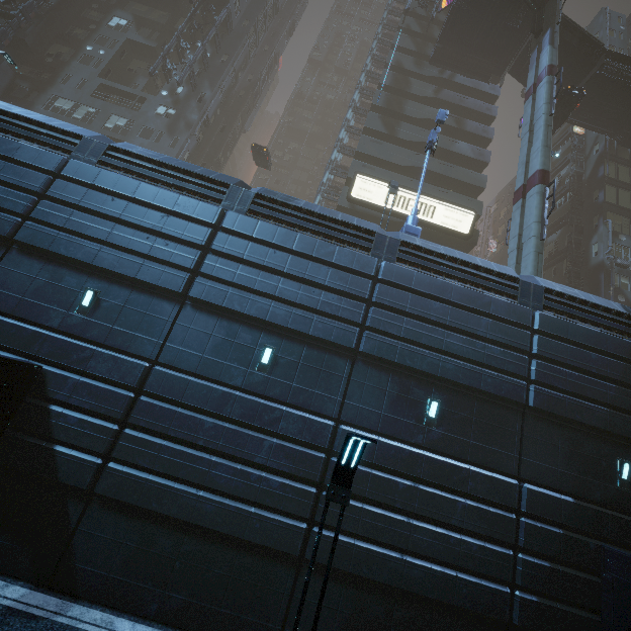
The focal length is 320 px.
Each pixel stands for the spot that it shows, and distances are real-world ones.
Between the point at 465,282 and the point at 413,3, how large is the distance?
40519 millimetres

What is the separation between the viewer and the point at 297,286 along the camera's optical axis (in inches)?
440

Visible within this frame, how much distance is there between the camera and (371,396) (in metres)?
10.5

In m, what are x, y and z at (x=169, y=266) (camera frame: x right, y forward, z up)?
(-5.02, 11.16, 1.69)

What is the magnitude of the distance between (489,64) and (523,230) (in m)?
22.7

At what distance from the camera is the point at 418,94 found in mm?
31159

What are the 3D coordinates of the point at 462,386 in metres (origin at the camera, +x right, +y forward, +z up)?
(4.92, 10.80, -2.38)

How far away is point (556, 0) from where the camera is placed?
75.3 ft

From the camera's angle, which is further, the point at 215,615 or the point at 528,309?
the point at 528,309

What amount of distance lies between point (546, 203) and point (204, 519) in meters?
20.5

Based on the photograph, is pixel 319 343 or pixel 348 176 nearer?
pixel 319 343

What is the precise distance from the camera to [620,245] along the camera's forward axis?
90.4 ft

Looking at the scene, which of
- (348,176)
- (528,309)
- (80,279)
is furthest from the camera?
(348,176)

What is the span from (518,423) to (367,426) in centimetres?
514

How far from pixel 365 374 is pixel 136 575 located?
8.24 m

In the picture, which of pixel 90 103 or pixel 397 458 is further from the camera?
pixel 90 103

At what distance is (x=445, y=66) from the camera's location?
102ft

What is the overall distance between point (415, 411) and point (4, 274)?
14.0m

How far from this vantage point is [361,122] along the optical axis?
141 ft

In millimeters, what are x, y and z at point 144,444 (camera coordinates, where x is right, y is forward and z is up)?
(-4857, 9242, -3652)

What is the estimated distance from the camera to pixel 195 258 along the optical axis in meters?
11.1

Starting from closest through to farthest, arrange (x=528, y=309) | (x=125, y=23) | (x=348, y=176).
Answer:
(x=528, y=309)
(x=348, y=176)
(x=125, y=23)

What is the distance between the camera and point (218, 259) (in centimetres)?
1120
